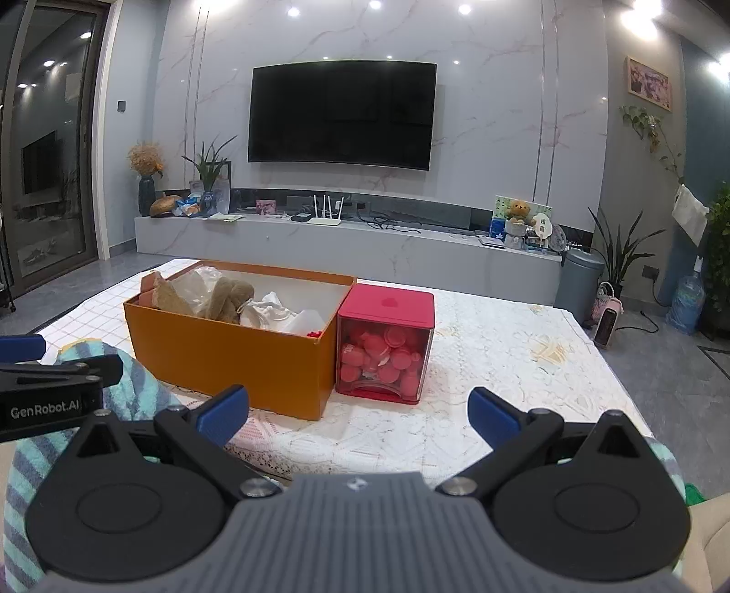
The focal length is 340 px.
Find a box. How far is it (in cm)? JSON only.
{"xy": [386, 326], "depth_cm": 39.1}
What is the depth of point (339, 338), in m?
0.40
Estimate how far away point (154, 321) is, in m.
0.36
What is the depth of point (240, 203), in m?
2.23
